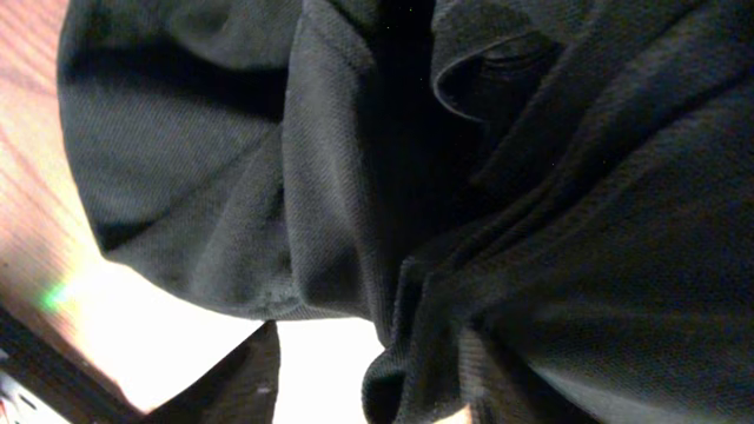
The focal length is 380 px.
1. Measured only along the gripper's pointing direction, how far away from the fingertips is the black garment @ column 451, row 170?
roughly 22mm
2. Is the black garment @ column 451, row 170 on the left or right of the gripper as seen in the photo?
right
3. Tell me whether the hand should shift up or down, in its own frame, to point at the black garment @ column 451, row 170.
up
